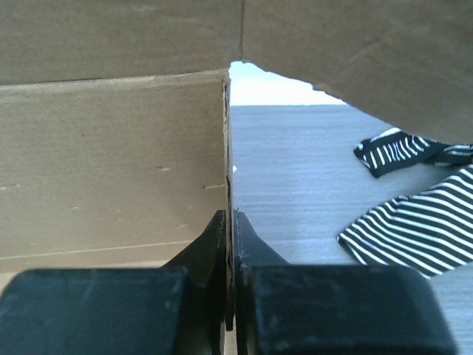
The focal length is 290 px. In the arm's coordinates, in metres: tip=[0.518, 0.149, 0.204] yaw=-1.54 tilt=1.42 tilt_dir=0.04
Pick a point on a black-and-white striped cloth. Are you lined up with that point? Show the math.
Black-and-white striped cloth: pixel (421, 231)
Going straight down, the gripper lands at: (234, 287)
Offset right in the picture: about 0.193 m
Offset up in the picture: about 0.047 m
Picture right, in the arm's axes = (cos(yaw), sin(yaw)) = (cos(-1.54), sin(-1.54)) = (0.031, -1.000)
Picture up, in the arm's axes = (-sin(yaw), cos(yaw)) = (1.000, 0.031)
Move = offset right * picture right + offset up * picture up = 0.193 * (0.031, -1.000) + 0.047 * (1.000, 0.031) = (0.053, -0.192) m
New position = tip + move = (0.518, 0.149) + (0.053, -0.192) = (0.571, -0.043) m
Distance to move = sqrt(0.053^2 + (-0.192)^2) = 0.199 m
Lined up (within 0.02 m)? 0.199 >= 0.02, so no
